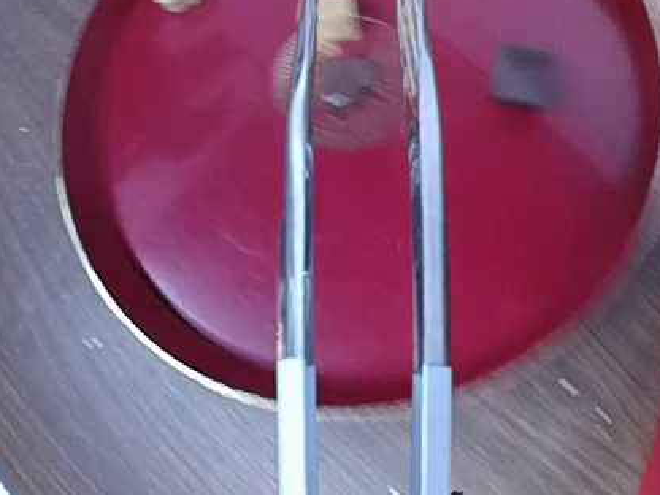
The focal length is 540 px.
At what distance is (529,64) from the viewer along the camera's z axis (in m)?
0.212

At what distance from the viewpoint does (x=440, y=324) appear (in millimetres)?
78

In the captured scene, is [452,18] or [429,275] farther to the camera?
[452,18]

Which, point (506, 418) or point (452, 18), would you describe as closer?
point (506, 418)

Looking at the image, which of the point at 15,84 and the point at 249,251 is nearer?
the point at 249,251

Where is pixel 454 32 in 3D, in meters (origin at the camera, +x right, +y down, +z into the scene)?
(0.059, -0.103, 0.240)

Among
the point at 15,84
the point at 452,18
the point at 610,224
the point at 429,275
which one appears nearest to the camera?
the point at 429,275

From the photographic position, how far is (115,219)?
10.41 inches

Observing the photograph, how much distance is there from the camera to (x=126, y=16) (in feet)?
0.907

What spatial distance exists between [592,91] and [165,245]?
8.57 inches

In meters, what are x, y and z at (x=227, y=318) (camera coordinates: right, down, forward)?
(-0.048, 0.033, 0.246)

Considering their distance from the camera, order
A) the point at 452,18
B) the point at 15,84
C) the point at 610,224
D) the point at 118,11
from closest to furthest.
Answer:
the point at 610,224 < the point at 452,18 < the point at 118,11 < the point at 15,84

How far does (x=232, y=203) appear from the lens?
0.253 m

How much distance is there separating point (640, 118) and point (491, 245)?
0.094m

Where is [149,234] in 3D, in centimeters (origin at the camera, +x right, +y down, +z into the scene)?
(-9.0, -0.7, 26.0)

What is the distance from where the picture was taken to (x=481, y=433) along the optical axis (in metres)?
0.220

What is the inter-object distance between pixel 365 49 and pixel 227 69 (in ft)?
0.233

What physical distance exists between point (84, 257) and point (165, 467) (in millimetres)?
111

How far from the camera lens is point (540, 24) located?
0.759 ft

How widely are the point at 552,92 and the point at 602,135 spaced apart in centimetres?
3.0

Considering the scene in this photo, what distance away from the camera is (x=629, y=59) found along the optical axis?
0.218m

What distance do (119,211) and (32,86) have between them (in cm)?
11.9

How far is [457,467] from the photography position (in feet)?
0.723
